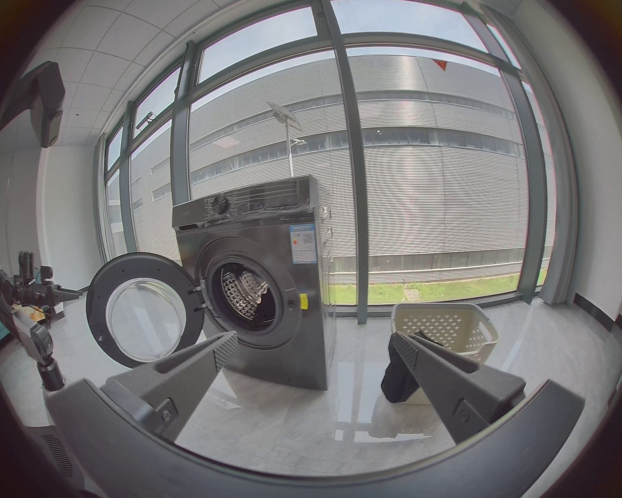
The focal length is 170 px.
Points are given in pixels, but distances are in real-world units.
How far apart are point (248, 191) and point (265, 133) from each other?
89.5cm

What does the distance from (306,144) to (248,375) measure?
53.65 inches

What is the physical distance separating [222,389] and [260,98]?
6.135 ft

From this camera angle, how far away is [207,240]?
0.534 metres

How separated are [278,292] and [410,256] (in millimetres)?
893

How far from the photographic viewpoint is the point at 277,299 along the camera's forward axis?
524 mm

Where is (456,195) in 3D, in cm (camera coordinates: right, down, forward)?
(91.5, -33.5, 83.1)

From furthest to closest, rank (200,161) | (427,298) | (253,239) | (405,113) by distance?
(200,161)
(427,298)
(405,113)
(253,239)

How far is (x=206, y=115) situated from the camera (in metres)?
1.120

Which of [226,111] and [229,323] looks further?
[226,111]

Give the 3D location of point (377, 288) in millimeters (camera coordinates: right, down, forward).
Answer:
(457, 277, 1107)

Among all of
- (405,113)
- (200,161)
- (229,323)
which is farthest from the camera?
(200,161)

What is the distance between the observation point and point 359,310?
101.7 cm

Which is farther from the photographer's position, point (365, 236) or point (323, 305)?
point (365, 236)

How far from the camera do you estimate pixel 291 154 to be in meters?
1.030

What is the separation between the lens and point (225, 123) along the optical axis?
1.101m

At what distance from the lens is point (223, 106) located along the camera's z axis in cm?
107.4

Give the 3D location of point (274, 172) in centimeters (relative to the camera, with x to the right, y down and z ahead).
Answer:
(-25.7, -52.2, 108.7)

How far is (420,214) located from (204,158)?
1729 millimetres

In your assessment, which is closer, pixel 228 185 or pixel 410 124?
pixel 410 124

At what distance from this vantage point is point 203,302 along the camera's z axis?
0.605 meters

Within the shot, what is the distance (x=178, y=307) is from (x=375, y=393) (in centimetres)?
86.2

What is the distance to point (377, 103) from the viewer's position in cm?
80.4
